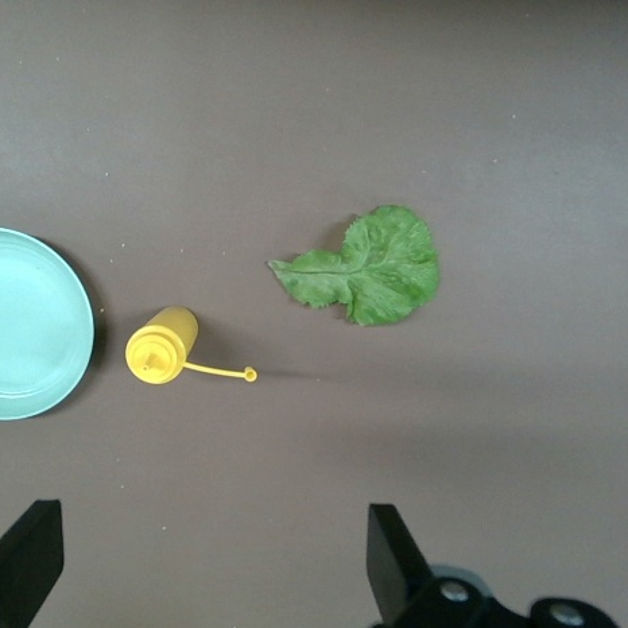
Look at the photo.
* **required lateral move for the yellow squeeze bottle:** left
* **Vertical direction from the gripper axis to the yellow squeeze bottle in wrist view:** up
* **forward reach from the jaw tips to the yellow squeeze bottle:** 0.242 m
